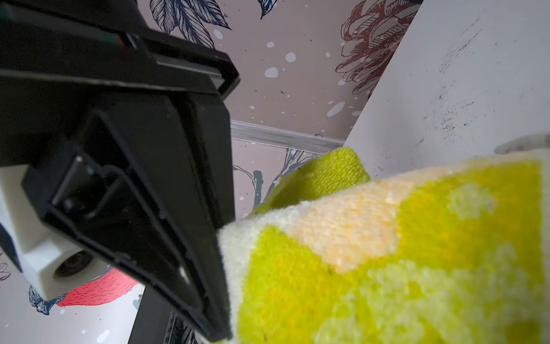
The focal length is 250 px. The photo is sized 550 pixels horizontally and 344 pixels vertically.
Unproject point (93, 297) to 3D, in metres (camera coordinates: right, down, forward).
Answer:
(-0.386, 0.255, 0.575)

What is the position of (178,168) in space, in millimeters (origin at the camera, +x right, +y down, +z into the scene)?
(-29, -1, 81)

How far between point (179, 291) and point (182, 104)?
0.063m

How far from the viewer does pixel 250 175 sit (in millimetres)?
766

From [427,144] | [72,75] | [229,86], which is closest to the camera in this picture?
[72,75]

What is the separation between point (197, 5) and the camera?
52.0 centimetres

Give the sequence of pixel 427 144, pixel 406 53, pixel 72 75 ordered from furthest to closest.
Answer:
pixel 406 53 → pixel 427 144 → pixel 72 75

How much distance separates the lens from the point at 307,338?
0.216ft

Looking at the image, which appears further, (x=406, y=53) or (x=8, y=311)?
(x=8, y=311)

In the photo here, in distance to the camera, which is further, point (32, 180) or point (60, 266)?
point (60, 266)

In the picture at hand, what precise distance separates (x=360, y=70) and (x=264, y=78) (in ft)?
0.757

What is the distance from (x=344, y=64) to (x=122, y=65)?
0.597 metres

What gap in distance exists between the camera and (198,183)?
86 millimetres

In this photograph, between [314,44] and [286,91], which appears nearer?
[314,44]

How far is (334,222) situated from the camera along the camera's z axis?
2.77 inches

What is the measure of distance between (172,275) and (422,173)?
0.304 ft

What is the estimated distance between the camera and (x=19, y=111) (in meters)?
0.063

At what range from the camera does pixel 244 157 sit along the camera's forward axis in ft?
2.593

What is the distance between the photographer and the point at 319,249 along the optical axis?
0.070 meters

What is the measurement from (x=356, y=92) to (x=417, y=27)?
0.800 feet

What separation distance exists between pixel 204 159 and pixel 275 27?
520 mm

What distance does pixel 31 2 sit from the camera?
0.211 ft

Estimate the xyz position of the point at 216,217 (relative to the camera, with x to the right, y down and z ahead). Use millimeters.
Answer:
(-20, 15, 92)
